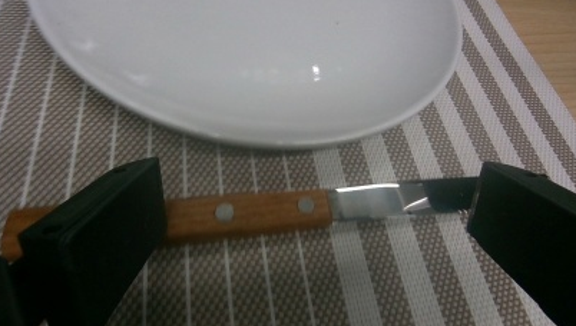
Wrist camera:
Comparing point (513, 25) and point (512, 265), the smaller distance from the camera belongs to point (512, 265).
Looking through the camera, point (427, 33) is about sixteen centimetres away.
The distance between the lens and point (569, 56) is nineteen centimetres.
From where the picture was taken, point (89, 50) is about twelve centimetres away.
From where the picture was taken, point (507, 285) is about twelve centimetres away.
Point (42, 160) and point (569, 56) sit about twenty-eight centimetres from each other.
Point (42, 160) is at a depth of eleven centimetres.
